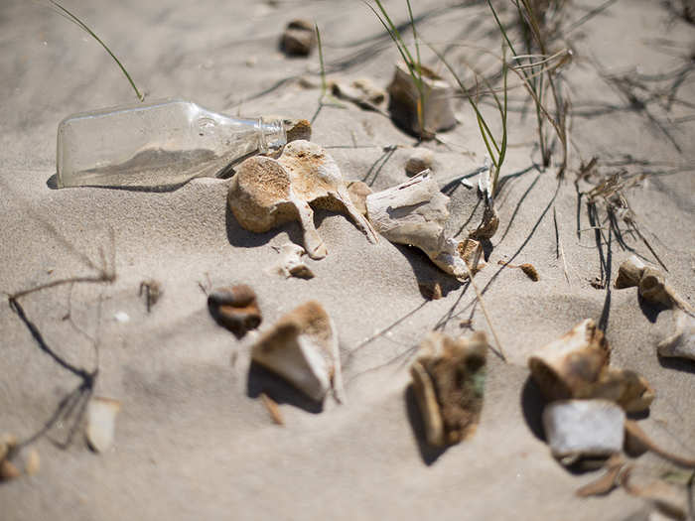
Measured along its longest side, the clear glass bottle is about 18.3 cm.
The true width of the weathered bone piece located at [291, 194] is 8.4 cm.
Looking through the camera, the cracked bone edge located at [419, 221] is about 44.1 cm away.
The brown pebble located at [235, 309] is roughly 3.0 cm across.
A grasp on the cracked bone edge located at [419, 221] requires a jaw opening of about 4.9 cm.
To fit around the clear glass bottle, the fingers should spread 6.9 cm.
